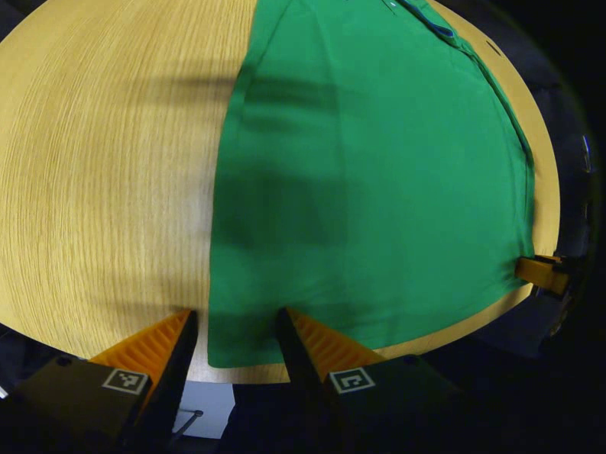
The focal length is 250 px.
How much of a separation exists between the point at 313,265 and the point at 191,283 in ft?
0.23

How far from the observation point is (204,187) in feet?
0.39

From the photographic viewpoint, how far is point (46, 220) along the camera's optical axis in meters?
0.09

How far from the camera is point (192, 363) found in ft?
0.41

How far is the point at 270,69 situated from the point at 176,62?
6.0 cm

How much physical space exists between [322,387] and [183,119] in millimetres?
159

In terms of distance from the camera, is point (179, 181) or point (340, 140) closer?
point (179, 181)

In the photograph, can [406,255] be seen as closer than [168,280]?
No

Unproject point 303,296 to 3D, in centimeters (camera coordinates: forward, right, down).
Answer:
(13.7, 0.1, 4.6)

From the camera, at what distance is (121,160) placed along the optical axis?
3.99 inches

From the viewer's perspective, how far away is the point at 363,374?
0.241ft

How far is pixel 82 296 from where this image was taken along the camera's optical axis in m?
0.10

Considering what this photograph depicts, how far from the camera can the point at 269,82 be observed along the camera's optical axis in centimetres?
12.1

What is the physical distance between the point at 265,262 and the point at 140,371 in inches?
3.48

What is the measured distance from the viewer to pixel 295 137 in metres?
0.13

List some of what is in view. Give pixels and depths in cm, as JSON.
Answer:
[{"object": "wooden table", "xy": [76, 166], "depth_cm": 9.2}, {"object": "green polo shirt", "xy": [367, 166], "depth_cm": 14.2}]

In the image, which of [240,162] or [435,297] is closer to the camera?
[240,162]

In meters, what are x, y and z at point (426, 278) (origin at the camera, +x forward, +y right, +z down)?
(0.162, 0.094, 0.043)
